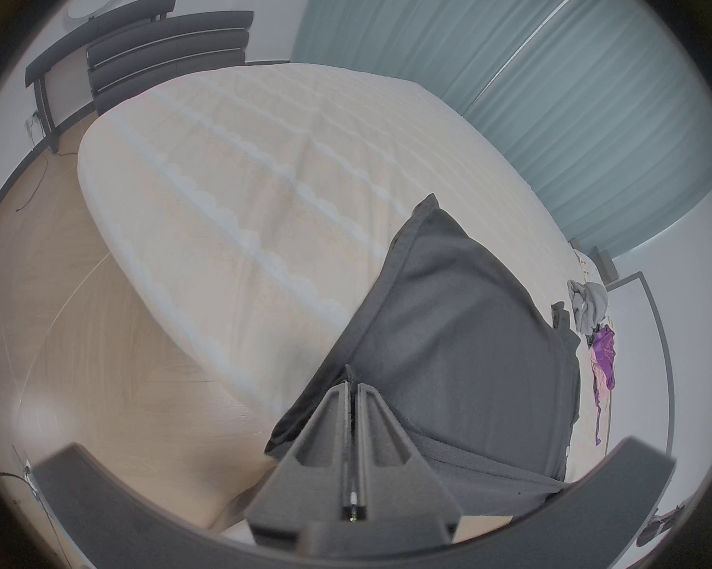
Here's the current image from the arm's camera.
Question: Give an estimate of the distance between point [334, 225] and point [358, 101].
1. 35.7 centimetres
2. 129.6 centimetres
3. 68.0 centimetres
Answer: 1.

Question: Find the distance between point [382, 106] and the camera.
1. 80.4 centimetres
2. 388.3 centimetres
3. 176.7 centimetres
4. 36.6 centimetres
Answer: 4.

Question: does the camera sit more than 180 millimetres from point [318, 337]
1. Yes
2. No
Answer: 2.

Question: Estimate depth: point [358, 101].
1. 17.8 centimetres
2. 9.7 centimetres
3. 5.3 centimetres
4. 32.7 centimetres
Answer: 4.

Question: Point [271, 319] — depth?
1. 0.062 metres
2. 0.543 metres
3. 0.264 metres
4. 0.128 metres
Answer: 4.

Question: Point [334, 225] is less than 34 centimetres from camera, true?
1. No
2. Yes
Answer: 2.

